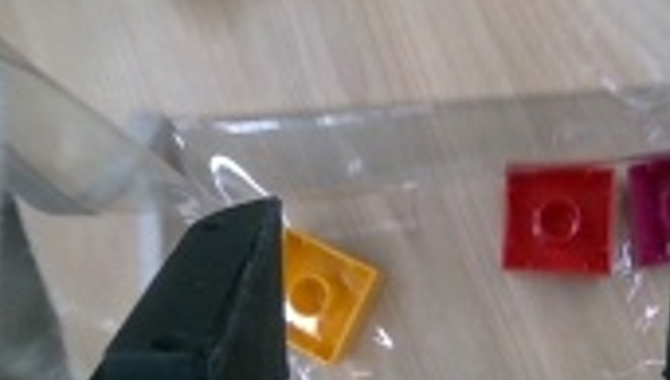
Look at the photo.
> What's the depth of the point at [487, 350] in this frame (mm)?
263
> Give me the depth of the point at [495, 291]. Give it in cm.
26.6
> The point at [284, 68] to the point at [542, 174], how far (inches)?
3.8
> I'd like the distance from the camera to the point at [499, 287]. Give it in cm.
26.6
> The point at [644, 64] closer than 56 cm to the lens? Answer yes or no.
yes
